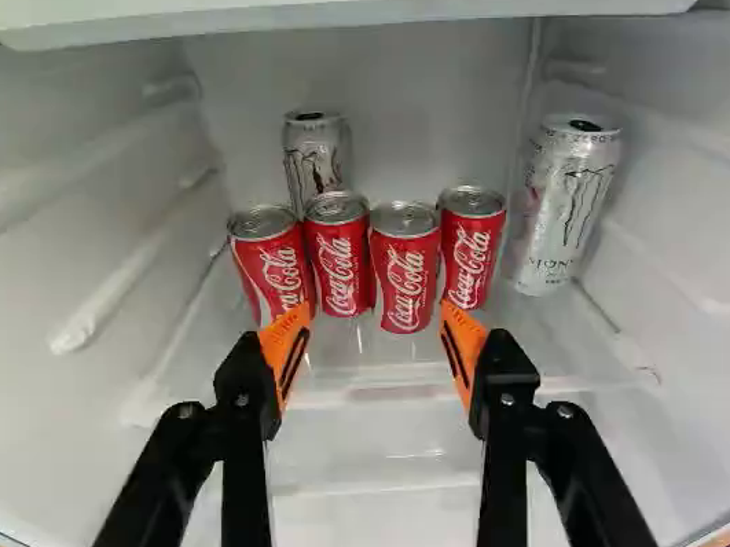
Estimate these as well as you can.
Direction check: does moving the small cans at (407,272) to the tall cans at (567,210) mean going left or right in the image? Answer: Right
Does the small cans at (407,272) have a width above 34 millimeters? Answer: Yes
